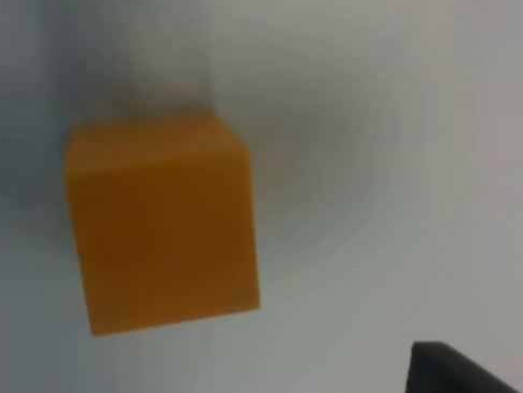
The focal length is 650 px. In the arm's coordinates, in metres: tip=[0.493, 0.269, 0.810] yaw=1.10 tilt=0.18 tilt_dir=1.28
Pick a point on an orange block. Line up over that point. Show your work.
Orange block: at (160, 194)
Spot straight below the gripper: (183, 308)
Offset right in the picture ≈ -0.005 m
Offset up in the picture ≈ 0.027 m
Picture right, in the arm's axes = (cos(yaw), sin(yaw)) = (cos(1.10), sin(1.10)) = (0.454, 0.891)
Picture up, in the arm's axes = (-sin(yaw), cos(yaw)) = (-0.891, 0.454)
Move = offset right × picture right + offset up × picture up = -0.005 × (0.454, 0.891) + 0.027 × (-0.891, 0.454) = (-0.026, 0.008) m
New position = tip + move = (0.493, 0.269) + (-0.026, 0.008) = (0.467, 0.277) m
Length of the move = √((-0.026)² + 0.008²) = 0.027 m
Already lined up (within 0.02 m)? 0.027 ≥ 0.02, so no
